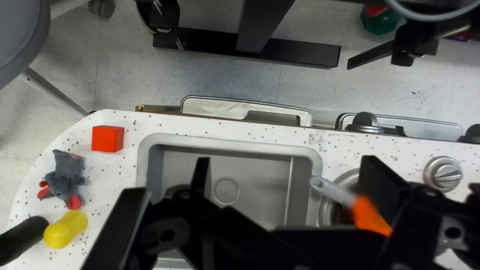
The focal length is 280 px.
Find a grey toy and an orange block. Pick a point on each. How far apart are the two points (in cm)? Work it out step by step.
Grey toy: at (64, 179), depth ≈ 37.4 cm
Orange block: at (107, 134), depth ≈ 34.4 cm
Offset across the image ≈ 9.5 cm
Depth offset = 37.4 - 34.4 = 3.0 cm
Distance = √(offset across the image² + depth offset²) = √(9.5² + 3.0²) = 10.0 cm
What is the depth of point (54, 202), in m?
0.40
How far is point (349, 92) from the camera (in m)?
0.92
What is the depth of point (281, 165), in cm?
43.2
